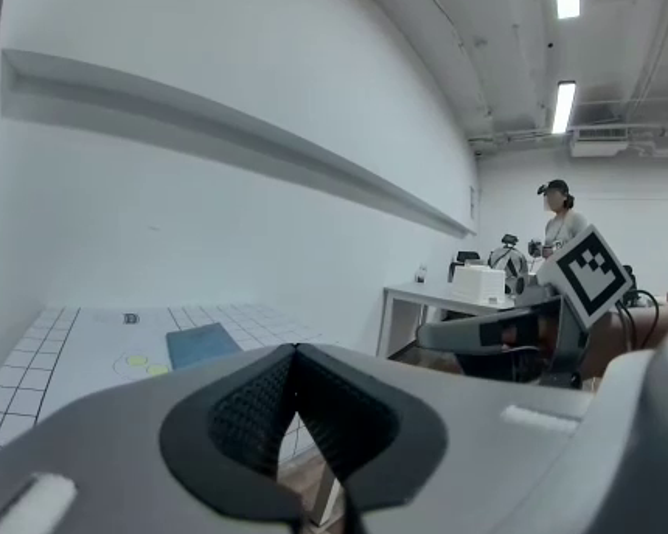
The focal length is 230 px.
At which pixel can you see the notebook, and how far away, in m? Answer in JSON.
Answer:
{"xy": [199, 345], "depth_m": 0.502}

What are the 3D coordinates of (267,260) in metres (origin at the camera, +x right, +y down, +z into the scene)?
(-0.285, -0.027, 0.988)

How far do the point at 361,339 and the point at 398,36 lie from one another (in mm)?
2547

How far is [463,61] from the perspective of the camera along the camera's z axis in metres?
1.846

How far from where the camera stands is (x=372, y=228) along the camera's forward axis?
61.81 inches

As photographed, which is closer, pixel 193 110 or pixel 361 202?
pixel 193 110

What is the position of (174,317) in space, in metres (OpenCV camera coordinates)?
(-0.498, 0.176, 0.643)

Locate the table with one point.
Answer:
(61,362)

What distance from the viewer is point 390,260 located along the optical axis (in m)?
1.824

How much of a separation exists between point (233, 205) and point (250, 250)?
19.9 cm

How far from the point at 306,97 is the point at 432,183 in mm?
1605

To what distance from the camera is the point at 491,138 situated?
340.5cm

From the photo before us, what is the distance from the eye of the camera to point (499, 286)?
1409 mm

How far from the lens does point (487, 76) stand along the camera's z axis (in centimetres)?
213.6

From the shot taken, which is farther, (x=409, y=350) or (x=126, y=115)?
(x=409, y=350)

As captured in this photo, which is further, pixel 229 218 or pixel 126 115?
pixel 229 218

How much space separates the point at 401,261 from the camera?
1.973 m

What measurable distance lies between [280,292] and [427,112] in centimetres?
218.2

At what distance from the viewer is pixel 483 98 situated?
7.647ft
